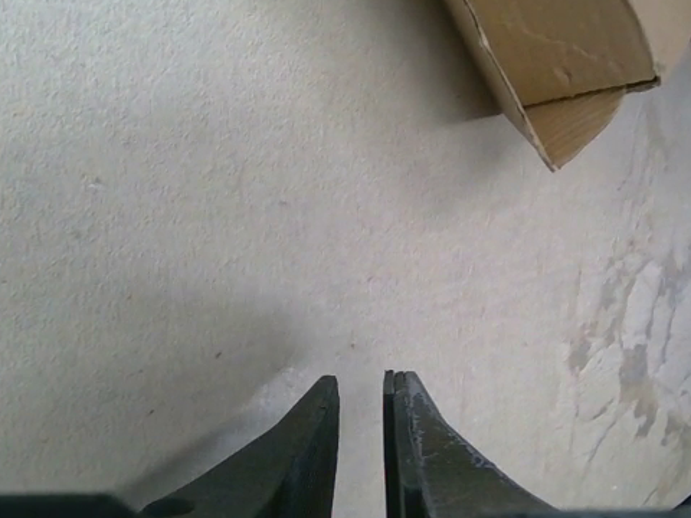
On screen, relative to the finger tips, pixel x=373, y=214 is higher.
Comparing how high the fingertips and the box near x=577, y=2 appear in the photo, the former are lower.
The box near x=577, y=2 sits 11 cm from the gripper's fingertips.
